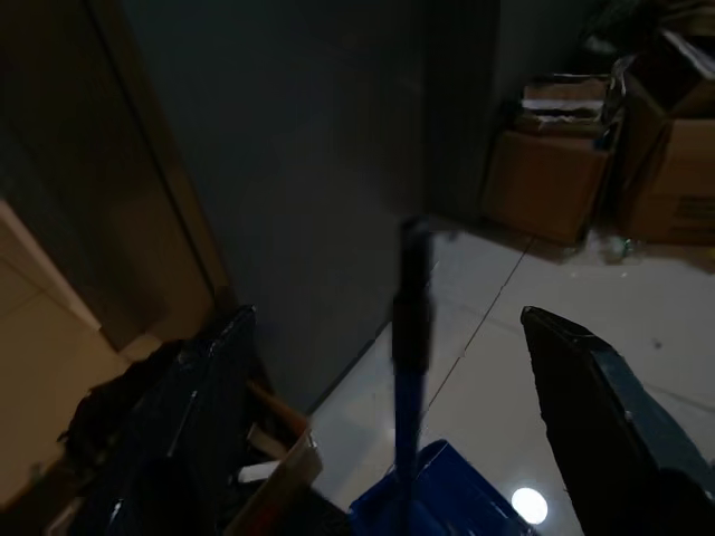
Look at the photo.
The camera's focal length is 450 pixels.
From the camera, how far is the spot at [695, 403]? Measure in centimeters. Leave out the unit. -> 86.7
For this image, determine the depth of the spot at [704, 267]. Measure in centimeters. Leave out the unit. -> 112.5
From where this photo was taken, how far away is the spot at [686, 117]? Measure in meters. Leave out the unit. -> 1.018
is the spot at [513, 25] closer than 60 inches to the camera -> Yes.
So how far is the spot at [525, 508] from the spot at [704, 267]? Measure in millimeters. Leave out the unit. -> 807
